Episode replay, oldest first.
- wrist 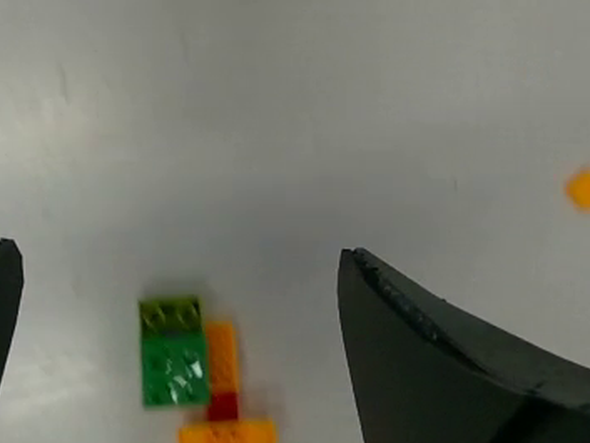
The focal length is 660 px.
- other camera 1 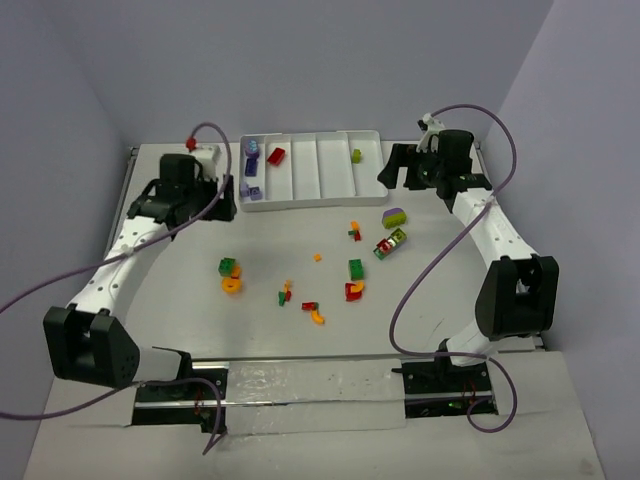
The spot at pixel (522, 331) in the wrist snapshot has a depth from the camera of 38.4 centimeters.
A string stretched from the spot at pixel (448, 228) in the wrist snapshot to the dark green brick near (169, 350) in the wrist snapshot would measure 16.5 centimeters.
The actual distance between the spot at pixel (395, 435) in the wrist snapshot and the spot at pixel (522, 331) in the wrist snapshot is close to 29.5 centimeters.
